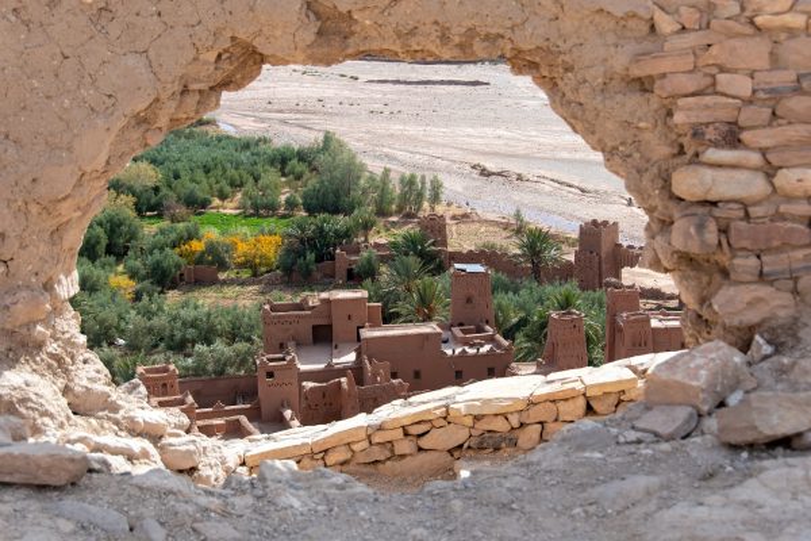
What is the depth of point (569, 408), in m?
6.37
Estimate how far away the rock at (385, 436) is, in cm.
662.1
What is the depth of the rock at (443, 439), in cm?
656.6
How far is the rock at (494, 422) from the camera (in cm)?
648.0
